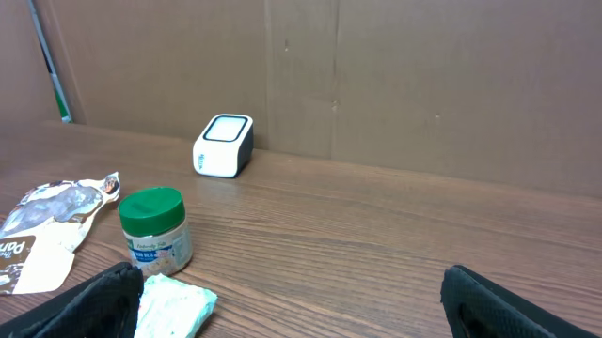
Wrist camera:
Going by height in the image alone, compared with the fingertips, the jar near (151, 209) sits higher.
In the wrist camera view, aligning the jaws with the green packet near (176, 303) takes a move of 110 millimeters left and 154 millimeters down.
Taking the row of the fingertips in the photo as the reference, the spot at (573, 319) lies below it.
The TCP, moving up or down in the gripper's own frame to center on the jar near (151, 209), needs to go 102 millimeters down.
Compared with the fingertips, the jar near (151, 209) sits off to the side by 155 millimeters left.
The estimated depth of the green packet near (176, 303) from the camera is 273 millimeters.
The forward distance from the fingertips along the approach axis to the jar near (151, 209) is 199 millimeters.
